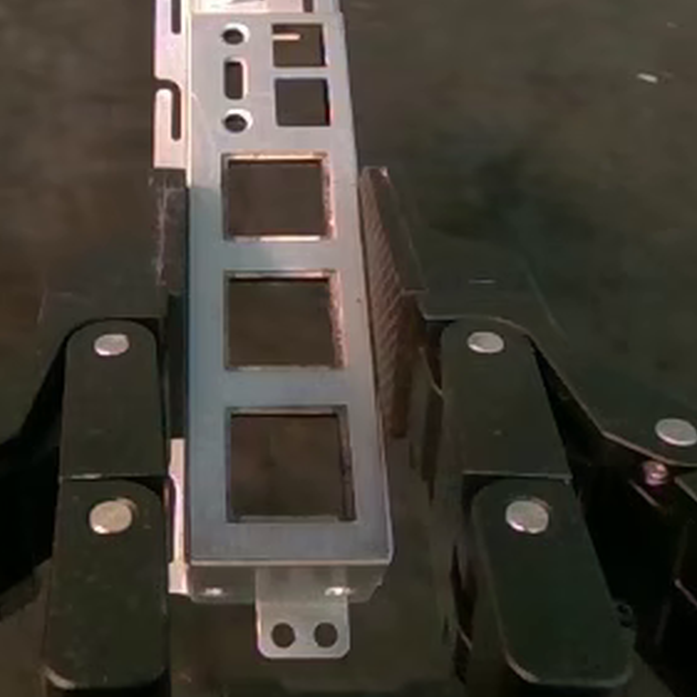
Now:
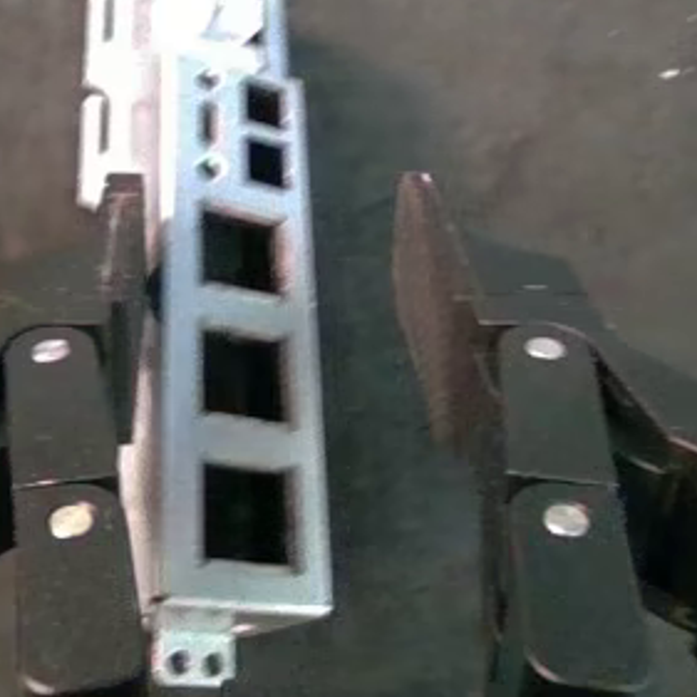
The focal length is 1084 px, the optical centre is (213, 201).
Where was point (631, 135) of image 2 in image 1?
[615, 138]
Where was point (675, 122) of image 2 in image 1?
[657, 123]
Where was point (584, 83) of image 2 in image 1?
[566, 93]
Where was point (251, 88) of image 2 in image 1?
moved
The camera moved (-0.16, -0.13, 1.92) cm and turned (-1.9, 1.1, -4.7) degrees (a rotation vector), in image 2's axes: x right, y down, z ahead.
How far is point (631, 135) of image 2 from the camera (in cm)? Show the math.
Same point in image 1: (615, 138)
Lens distortion: small
Without the rotation = (615, 138) rotated by (1.9, -1.1, 4.7) degrees = (598, 135)
Disparity in x = 598 - 631 = -33 px
Pixels from centre = 598 - 213 = 385 px
Depth = (focal length × move right - pixels from centre × move ahead) / disparity = (1084 × (-0.16) - 385 × 1.92) / (-33) = (-173.44 - 739.2) / (-33) = -912.64 / (-33) = 27.7 cm
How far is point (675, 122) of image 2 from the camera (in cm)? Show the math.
Same point in image 1: (657, 123)
Lens distortion: small
Without the rotation = (657, 123) rotated by (1.9, -1.1, 4.7) degrees = (640, 123)
Disparity in x = 640 - 675 = -35 px
Pixels from centre = 640 - 213 = 427 px
Depth = (focal length × move right - pixels from centre × move ahead) / disparity = (1084 × (-0.16) - 427 × 1.92) / (-35) = (-173.44 - 819.84) / (-35) = -993.28 / (-35) = 28.4 cm
